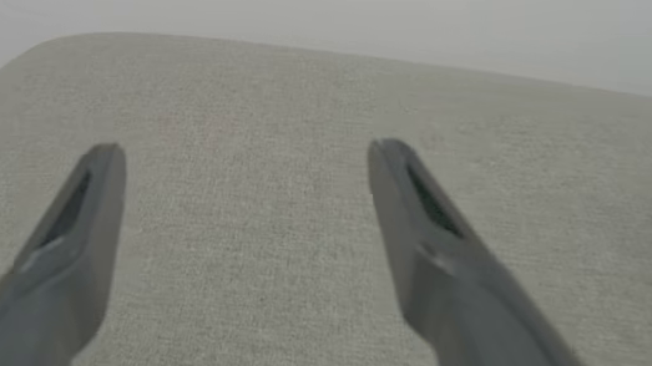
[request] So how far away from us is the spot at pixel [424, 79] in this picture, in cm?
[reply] Roughly 48.4 cm.
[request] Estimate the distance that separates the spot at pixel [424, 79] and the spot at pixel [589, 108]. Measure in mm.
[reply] Around 119 mm, point to point.
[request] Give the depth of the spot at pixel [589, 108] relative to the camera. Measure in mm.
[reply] It's 471 mm away.
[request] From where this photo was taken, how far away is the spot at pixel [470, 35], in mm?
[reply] It's roughly 648 mm from the lens.
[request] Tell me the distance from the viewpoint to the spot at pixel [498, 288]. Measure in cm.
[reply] Depth: 7.6 cm.
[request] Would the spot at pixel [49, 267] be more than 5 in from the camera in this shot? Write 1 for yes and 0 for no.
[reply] 0
